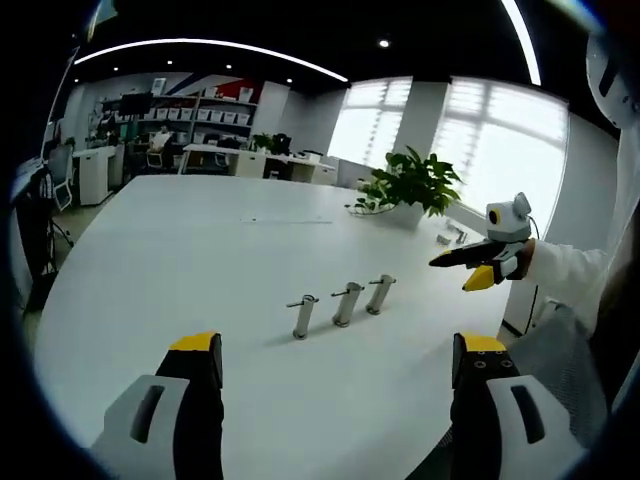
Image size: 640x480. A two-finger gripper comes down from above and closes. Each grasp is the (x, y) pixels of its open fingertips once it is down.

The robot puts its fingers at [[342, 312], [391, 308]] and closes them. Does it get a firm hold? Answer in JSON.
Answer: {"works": false, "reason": "finger_hits_object"}

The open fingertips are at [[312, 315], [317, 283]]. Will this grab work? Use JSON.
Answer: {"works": false, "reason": "misses"}

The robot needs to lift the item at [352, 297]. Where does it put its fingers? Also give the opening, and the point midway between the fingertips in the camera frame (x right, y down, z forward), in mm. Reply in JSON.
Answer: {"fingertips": [[339, 289], [354, 320]], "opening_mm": 63, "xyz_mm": [17, 80, 274]}

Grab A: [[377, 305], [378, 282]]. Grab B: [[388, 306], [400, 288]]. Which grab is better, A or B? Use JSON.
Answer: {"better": "A", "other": "slips"}

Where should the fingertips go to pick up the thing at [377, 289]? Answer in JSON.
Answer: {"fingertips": [[364, 283], [396, 303]]}

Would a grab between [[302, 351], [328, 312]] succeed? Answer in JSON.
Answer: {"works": false, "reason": "slips"}

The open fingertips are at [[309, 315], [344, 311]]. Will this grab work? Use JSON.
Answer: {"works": false, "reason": "finger_hits_object"}

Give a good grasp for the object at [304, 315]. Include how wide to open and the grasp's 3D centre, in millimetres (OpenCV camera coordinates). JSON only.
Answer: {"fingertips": [[293, 308], [314, 326]], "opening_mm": 35, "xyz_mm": [-35, 85, 232]}

